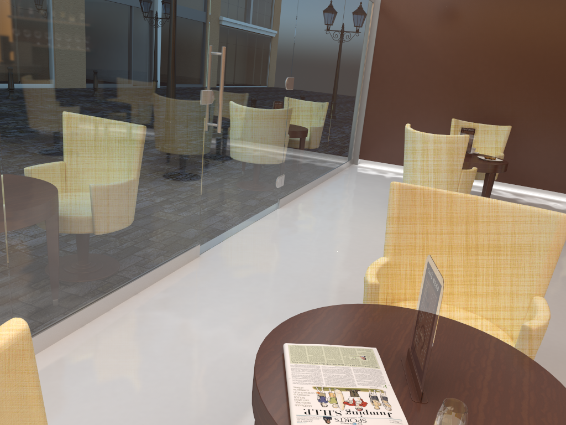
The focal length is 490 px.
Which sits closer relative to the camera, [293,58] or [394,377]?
[394,377]

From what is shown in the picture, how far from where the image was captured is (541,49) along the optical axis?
680 cm

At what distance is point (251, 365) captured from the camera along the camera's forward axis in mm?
2486

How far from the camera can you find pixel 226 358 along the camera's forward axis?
2519 millimetres

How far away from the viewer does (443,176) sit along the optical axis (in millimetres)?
4693

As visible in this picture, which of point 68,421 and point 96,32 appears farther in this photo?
point 96,32

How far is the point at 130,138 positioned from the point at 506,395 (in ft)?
7.38

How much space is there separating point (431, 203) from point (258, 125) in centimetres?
241

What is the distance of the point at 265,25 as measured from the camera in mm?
4104

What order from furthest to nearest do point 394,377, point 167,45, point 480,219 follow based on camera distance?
point 167,45, point 480,219, point 394,377

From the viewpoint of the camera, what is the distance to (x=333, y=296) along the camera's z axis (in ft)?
10.9

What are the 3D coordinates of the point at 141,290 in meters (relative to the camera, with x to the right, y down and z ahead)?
(-0.91, 0.50, 3.14)

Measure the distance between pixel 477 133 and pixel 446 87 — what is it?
4.16 ft

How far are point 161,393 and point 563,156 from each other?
6738mm

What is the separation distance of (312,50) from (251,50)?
152 cm

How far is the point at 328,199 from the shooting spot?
229 inches

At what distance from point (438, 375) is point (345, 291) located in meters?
2.06

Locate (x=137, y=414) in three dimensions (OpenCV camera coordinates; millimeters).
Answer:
(-614, 852, 2073)

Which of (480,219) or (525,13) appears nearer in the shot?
(480,219)

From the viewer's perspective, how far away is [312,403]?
1165mm

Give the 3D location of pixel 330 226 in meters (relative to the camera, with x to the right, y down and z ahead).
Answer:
(0.47, 0.14, 4.82)

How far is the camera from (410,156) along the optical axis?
16.0 ft

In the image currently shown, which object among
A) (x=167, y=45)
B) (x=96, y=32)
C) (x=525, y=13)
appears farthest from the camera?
(x=525, y=13)
